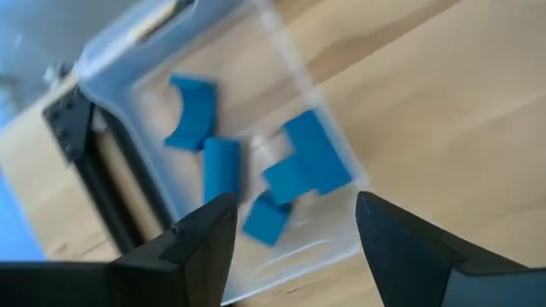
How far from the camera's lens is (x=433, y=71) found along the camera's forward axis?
221 millimetres

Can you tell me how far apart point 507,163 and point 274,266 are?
0.666ft

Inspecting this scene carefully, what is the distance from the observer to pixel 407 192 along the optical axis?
9.18 inches

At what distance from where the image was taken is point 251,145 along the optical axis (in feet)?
0.855

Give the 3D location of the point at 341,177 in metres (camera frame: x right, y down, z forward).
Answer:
(0.049, 0.017, 0.212)

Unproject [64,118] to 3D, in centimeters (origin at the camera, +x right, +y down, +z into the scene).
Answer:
(-20.9, -3.5, 29.4)

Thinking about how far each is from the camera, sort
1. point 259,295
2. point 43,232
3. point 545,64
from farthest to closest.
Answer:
point 43,232 → point 259,295 → point 545,64

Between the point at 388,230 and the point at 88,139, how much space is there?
1.003 feet

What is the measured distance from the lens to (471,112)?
21.7cm

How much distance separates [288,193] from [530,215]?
0.587ft

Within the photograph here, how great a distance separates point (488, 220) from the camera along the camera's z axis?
0.220 m

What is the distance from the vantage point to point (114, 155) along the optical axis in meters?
0.300

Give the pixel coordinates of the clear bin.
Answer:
(119, 47)

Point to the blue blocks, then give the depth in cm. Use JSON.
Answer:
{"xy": [304, 162], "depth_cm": 22.1}

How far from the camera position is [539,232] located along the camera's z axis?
0.213m

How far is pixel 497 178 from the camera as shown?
0.711 ft

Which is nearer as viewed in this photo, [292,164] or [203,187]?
[292,164]

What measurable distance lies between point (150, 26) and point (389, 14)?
19.1cm

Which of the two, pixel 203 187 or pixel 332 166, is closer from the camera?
pixel 332 166
